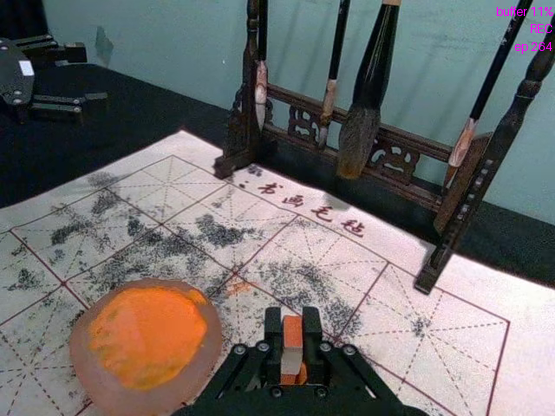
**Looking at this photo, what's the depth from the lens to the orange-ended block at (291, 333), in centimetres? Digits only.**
16

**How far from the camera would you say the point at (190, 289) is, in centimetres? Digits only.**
26

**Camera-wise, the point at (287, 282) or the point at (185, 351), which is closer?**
point at (185, 351)

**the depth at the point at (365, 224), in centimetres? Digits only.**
35

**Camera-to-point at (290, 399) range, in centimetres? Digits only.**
10

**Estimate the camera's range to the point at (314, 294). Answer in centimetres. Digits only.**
28

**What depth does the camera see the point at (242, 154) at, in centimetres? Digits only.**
42

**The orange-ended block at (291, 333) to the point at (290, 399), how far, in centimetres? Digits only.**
5

